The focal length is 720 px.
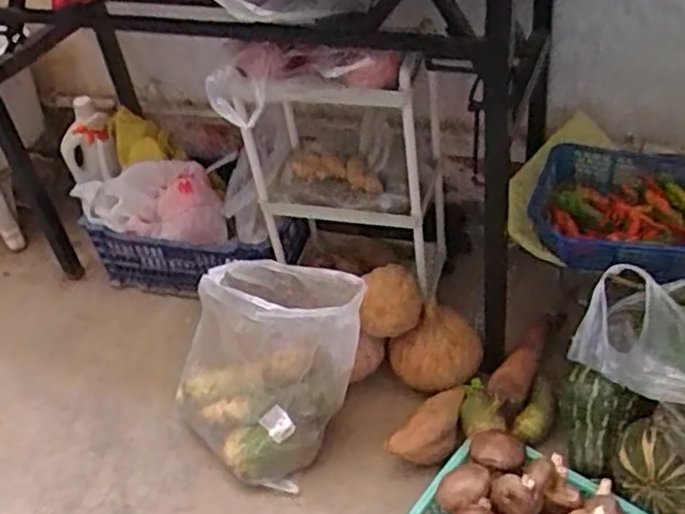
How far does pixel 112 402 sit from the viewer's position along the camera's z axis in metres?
1.29

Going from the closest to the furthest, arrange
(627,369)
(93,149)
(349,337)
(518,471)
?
(627,369), (518,471), (349,337), (93,149)

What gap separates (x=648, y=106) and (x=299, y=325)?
0.66 m

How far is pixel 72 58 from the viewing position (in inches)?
62.88

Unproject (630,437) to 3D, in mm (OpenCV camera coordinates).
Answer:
(389, 244, 962)

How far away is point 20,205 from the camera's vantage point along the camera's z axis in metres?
1.61

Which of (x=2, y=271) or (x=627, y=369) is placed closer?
(x=627, y=369)

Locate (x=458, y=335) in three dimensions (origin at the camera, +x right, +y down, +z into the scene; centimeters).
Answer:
(19.3, 13.1, 119.3)

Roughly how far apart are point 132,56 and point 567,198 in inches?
38.15

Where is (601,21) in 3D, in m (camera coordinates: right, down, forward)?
(0.430, -0.391, 1.176)

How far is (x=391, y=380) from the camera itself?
1.23 m

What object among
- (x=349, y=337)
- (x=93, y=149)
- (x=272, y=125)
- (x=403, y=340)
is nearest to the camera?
(x=349, y=337)

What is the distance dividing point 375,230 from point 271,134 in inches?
10.70

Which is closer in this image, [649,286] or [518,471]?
[649,286]

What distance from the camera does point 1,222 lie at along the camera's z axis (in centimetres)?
156.3

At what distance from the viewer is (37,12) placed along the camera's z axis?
45.47 inches

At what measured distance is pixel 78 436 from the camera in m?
1.25

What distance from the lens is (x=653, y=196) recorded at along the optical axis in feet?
3.33

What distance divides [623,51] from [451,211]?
45.8 cm

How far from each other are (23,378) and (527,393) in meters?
0.91

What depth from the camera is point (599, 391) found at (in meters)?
1.04

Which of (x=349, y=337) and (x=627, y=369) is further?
(x=349, y=337)

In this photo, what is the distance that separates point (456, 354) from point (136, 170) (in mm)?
709
